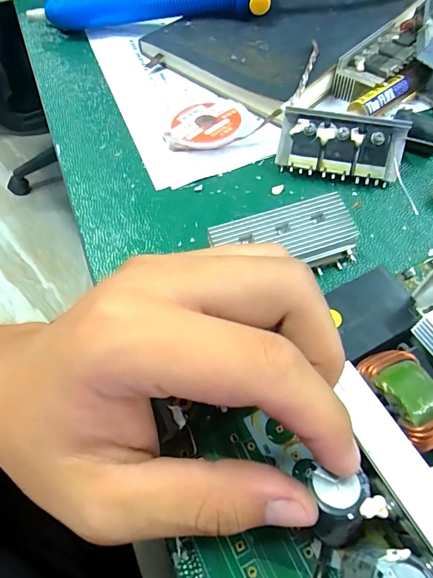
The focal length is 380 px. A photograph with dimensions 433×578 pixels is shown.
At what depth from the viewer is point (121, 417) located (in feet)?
0.341

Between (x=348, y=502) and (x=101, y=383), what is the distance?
0.075m

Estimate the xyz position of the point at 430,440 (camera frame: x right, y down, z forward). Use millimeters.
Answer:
(68, 48, 120)

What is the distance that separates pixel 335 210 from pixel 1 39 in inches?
35.61

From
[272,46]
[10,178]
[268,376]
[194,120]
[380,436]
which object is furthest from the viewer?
[10,178]

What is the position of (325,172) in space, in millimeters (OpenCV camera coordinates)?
(63, -68, 219)

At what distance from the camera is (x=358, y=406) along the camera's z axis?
0.118m

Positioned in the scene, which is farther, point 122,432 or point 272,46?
point 272,46

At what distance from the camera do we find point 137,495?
3.99 inches

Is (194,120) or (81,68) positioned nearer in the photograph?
(194,120)

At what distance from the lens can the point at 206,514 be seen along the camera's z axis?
100mm

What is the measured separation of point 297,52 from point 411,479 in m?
0.272

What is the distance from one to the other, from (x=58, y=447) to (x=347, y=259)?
152 mm

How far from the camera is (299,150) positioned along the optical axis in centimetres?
22.0

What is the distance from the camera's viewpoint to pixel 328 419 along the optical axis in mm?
92

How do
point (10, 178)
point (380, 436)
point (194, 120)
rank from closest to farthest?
point (380, 436) < point (194, 120) < point (10, 178)

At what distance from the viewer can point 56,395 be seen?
0.322 feet

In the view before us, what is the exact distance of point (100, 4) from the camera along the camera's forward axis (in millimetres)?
301

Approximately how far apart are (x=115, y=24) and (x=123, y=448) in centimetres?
33.6

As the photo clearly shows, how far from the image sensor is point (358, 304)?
0.159 metres

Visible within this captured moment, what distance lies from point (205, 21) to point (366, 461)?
33.1cm

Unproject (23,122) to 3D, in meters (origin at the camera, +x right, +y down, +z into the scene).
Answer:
(-0.438, -0.377, 0.855)

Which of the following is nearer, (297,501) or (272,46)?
(297,501)
